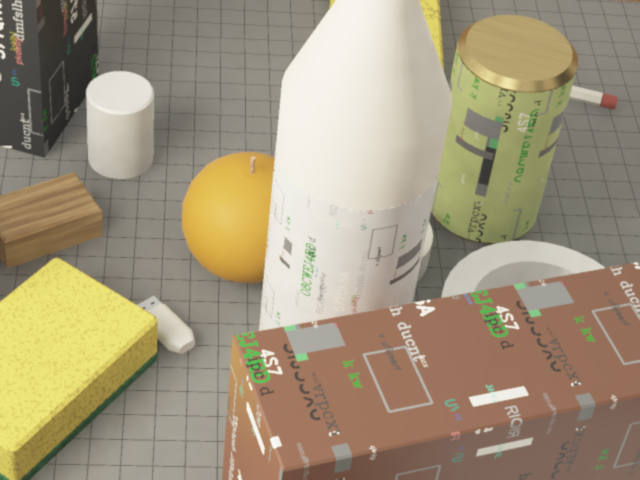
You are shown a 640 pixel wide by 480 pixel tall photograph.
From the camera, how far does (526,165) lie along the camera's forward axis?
808mm

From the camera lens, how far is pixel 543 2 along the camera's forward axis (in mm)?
1033

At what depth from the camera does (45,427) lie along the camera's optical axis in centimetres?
69.5

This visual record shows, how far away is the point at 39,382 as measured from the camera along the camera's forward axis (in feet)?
2.33

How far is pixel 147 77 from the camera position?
3.063 ft

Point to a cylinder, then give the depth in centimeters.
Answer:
[120,124], 83.3 centimeters

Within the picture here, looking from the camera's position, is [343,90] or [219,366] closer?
[343,90]

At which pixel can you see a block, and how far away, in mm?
(47,219), 803 mm

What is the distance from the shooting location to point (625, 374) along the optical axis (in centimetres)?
51.1

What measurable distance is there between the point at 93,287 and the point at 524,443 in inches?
12.51

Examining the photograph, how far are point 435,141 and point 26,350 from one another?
23.5 centimetres

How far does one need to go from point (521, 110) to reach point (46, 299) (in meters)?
0.27

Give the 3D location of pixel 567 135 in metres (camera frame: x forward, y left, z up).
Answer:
(0.931, -0.158, 0.067)

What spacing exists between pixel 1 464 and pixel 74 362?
61mm

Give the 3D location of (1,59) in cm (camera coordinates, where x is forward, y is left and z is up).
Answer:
(82.6, 18.0, 10.2)

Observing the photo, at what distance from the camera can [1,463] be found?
69.3 cm

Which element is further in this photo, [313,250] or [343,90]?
[313,250]

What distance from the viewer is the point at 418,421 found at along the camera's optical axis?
0.49 m

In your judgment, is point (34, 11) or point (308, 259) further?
point (34, 11)
